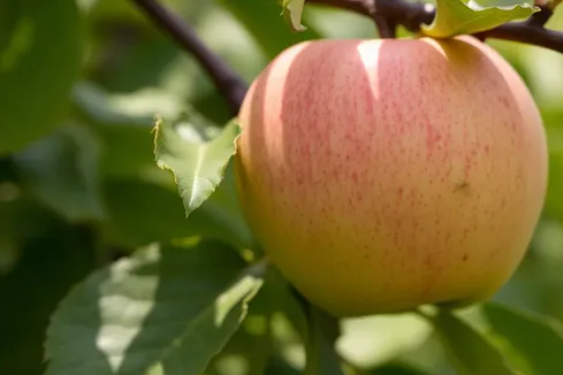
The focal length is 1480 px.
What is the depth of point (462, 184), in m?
0.366
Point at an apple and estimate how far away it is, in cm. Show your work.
Location: (392, 171)
Edge pixels: (237, 155), (546, 188)
Span in pixels = √((546 - 237)² + (188 - 155)²) = 311 px
Real span ≈ 7.8 cm
Depth = focal length · real span / span in pixels = 1480 · 7.8 / 311 = 37.1 cm
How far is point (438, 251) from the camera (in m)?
0.371
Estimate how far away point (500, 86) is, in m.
0.380
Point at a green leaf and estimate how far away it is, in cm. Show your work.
Location: (469, 15)
Edge pixels: (421, 28), (538, 9)
Span in pixels = √((538 - 421)² + (28 - 9)²) = 119 px
Real span ≈ 2.9 cm
Depth = focal length · real span / span in pixels = 1480 · 2.9 / 119 = 36.1 cm
